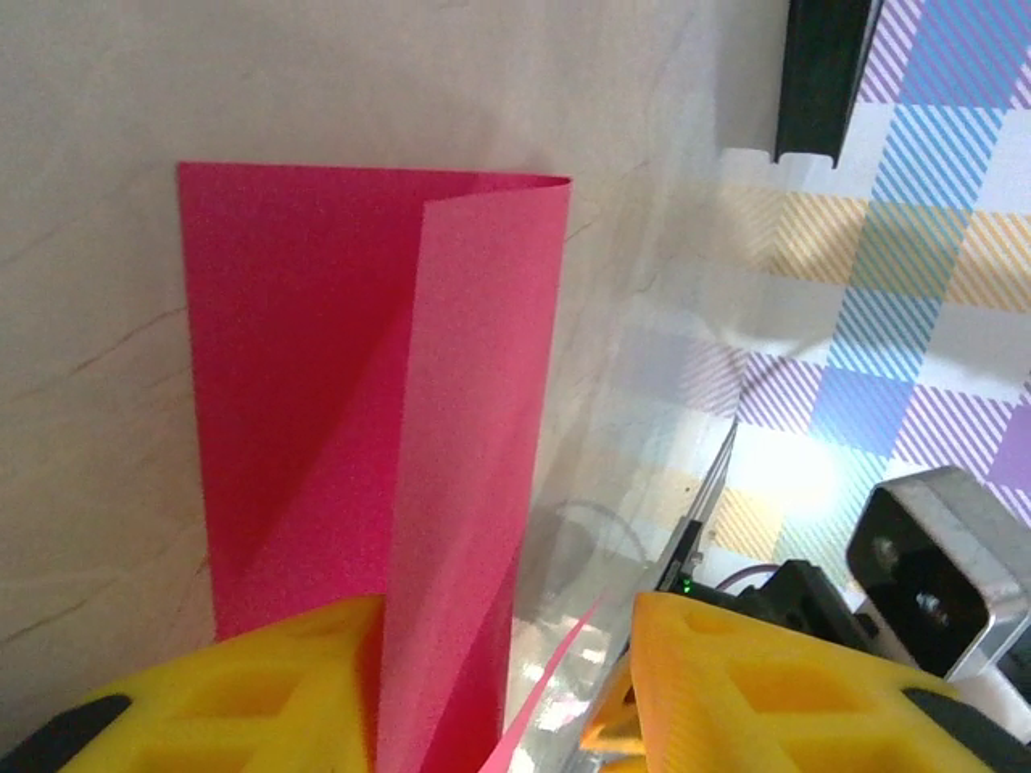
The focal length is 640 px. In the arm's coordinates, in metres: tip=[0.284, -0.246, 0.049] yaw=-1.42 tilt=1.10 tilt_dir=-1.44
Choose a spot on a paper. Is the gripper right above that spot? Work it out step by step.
Paper: at (374, 305)
Going straight down, the gripper lands at: (339, 560)
Offset right in the image ≈ 0.013 m
Offset up in the image ≈ 0.040 m
Image right, in the arm's axes = (cos(yaw), sin(yaw)) = (cos(-1.42), sin(-1.42)) = (0.150, -0.989)
Image up, in the arm's axes = (-sin(yaw), cos(yaw)) = (0.989, 0.150)
Move = offset right × image right + offset up × image up = 0.013 × (0.150, -0.989) + 0.040 × (0.989, 0.150) = (0.042, -0.007) m
Goal = tip + move = (0.284, -0.246) + (0.042, -0.007) = (0.326, -0.253) m
Distance to move = √(0.042² + (-0.007)²) = 0.043 m
Lined up (within 0.02 m)? 0.043 ≥ 0.02, so no
